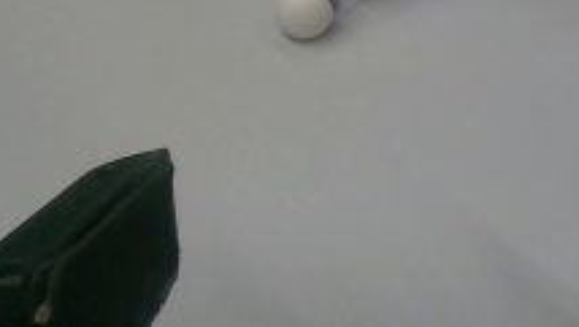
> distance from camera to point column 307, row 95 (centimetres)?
The camera is 24 cm from point column 307, row 95.
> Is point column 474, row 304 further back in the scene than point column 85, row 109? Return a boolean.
False
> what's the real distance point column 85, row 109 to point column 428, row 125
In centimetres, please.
Around 13 cm.
